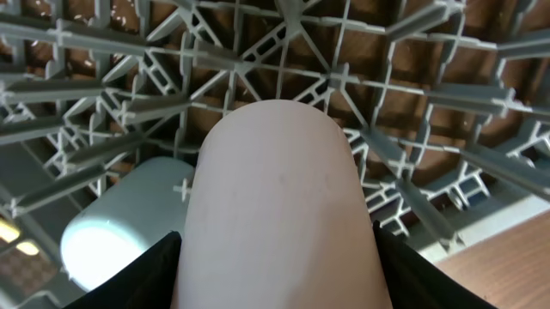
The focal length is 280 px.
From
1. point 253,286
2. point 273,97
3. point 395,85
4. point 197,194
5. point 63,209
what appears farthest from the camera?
point 63,209

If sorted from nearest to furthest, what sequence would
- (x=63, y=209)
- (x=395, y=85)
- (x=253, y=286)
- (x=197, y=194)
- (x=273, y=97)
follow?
(x=253, y=286), (x=197, y=194), (x=395, y=85), (x=273, y=97), (x=63, y=209)

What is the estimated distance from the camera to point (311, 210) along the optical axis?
0.077 m

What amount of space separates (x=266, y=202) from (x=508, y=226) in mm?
223

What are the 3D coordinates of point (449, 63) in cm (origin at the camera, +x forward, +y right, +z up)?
(18.9, 12.1, 6.2)

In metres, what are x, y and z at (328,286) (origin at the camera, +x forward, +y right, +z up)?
(0.067, 0.014, -0.032)

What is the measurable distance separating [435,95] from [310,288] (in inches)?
6.85

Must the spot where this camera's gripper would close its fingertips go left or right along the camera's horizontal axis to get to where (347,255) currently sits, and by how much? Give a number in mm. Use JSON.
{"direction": "right", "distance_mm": 20}

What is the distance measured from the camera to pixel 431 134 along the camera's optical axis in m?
0.223

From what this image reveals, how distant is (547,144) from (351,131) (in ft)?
0.467

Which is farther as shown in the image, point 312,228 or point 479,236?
point 479,236

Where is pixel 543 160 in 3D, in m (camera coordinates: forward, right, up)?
(0.210, 0.206, -0.005)

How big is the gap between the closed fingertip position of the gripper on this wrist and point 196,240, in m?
0.028

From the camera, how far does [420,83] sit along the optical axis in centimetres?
21.4

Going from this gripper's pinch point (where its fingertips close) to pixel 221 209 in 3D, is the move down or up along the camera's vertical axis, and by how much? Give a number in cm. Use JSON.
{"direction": "up", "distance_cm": 1.9}

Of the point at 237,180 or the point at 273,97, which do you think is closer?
the point at 237,180

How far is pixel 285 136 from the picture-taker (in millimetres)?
93

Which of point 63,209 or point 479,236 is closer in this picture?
point 479,236

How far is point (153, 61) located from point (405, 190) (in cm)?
21.9

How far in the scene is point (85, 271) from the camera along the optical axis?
6.26 inches

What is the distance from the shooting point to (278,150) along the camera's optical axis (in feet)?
0.293

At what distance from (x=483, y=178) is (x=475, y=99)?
9.9 centimetres

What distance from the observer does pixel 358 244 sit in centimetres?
7.8

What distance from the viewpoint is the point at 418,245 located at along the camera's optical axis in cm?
21.8

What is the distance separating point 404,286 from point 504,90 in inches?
4.75

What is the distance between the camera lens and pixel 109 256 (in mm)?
154

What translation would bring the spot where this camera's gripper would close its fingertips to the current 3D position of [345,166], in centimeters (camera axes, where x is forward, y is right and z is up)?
(0.2, 2.5, 3.0)
